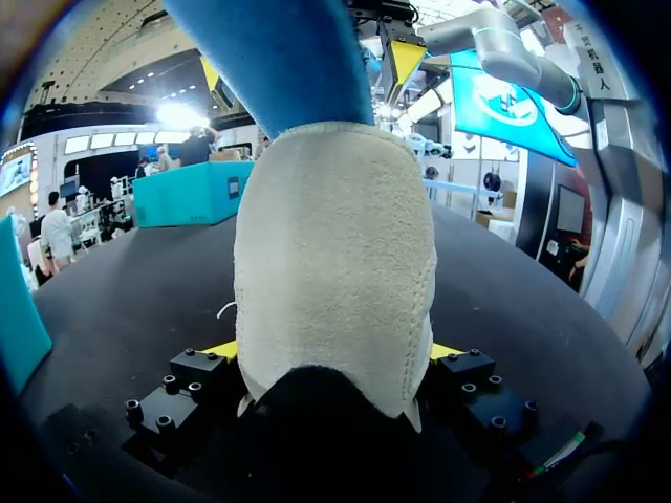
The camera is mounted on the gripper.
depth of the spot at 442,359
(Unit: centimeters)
7 centimeters
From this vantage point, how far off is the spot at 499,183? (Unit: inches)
97 inches
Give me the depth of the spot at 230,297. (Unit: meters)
0.19 meters
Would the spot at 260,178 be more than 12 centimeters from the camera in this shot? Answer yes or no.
no
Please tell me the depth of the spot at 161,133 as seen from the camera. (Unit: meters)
3.77 meters
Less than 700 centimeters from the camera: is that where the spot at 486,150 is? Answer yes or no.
yes
